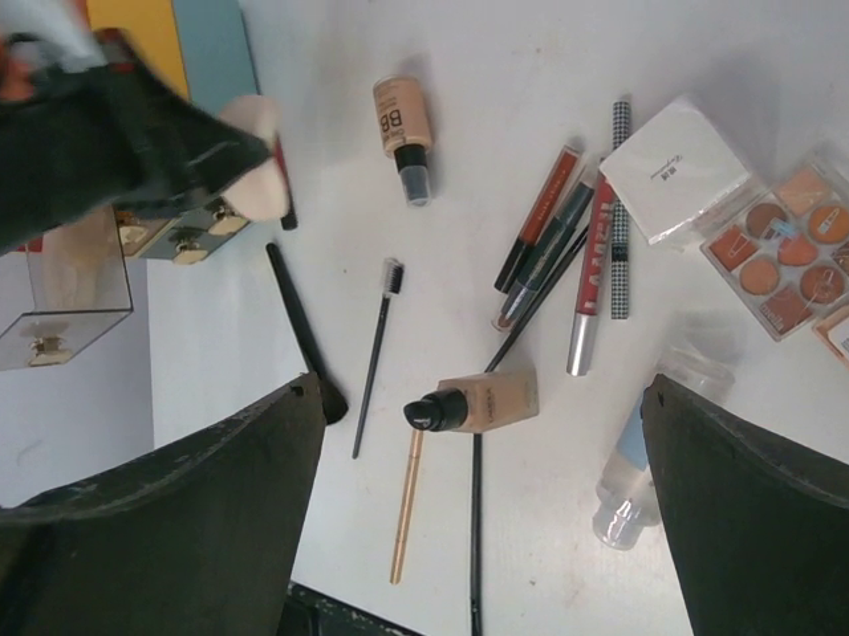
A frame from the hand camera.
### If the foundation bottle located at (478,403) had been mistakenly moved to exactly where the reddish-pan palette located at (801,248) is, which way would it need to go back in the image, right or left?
left

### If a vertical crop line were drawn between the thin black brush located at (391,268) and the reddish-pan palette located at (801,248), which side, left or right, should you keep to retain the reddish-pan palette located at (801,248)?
right

